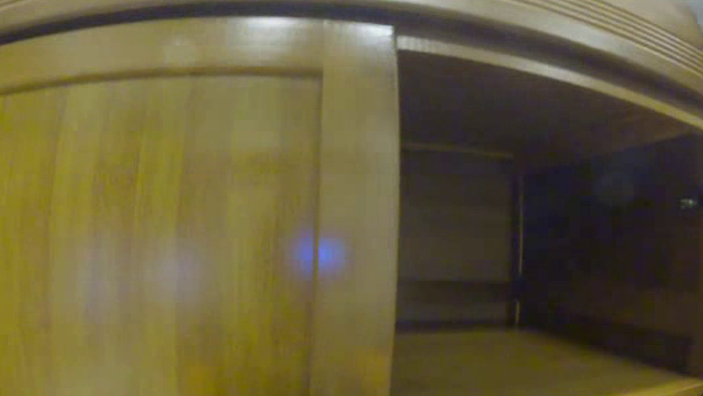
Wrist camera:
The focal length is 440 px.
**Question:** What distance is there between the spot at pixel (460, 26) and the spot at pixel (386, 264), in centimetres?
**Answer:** Approx. 15.4cm

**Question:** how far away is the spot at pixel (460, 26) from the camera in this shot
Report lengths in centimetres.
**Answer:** Approx. 21.6cm

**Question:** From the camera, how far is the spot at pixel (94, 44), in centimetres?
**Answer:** Approx. 17.2cm

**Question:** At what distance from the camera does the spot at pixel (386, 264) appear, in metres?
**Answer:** Approx. 0.178m

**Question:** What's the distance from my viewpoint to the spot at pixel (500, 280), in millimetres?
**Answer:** Approx. 610mm

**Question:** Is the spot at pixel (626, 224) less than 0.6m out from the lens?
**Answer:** Yep

